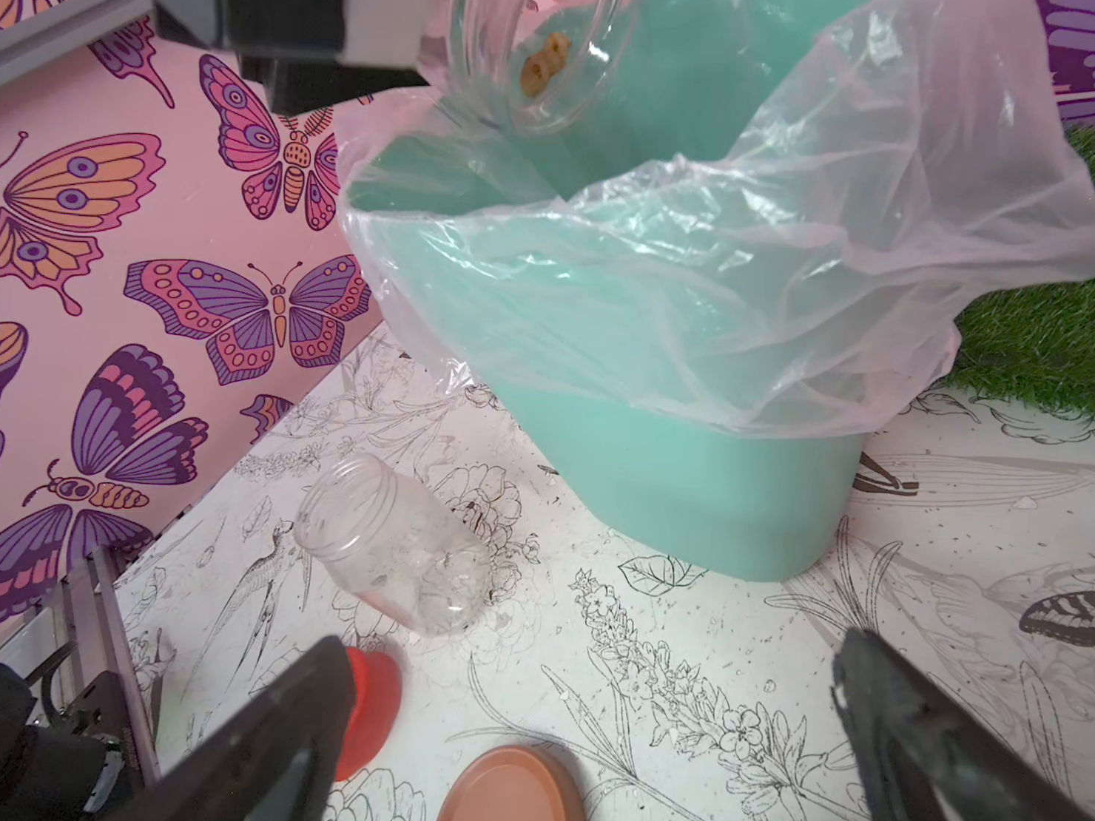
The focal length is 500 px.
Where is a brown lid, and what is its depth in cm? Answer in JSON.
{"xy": [514, 793], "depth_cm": 26.8}
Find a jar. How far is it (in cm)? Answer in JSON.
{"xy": [386, 538], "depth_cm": 29.2}
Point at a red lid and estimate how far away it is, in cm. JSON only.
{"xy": [376, 670], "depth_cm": 34.3}
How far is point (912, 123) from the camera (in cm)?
11.9
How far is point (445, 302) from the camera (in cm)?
18.8
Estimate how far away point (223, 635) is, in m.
0.441
